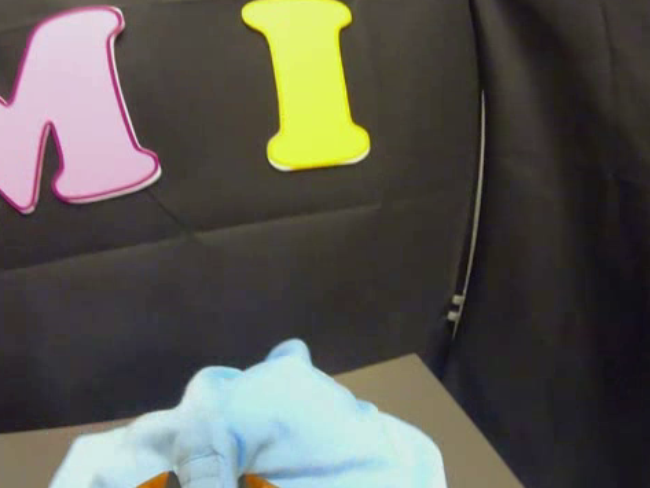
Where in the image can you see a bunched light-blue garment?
[285, 432]

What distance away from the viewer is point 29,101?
1.567ft

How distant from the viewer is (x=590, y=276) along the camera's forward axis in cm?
63.4

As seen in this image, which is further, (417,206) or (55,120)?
(417,206)

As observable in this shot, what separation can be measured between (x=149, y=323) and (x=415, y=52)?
647mm

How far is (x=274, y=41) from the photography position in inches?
22.73

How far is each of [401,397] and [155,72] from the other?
53.2 cm

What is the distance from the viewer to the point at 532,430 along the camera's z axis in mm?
751

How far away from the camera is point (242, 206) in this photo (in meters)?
0.641

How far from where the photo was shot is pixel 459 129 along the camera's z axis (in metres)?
0.731

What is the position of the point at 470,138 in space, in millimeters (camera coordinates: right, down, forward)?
(261, -213, 744)

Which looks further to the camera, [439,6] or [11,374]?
[439,6]

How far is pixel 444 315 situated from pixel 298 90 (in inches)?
21.81

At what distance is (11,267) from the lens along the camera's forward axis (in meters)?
0.526

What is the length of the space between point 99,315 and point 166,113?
1.160ft

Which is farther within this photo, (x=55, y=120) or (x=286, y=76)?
(x=286, y=76)

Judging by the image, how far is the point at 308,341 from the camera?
0.763m

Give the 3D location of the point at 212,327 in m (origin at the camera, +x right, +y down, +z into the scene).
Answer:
(-0.176, 0.151, 0.681)
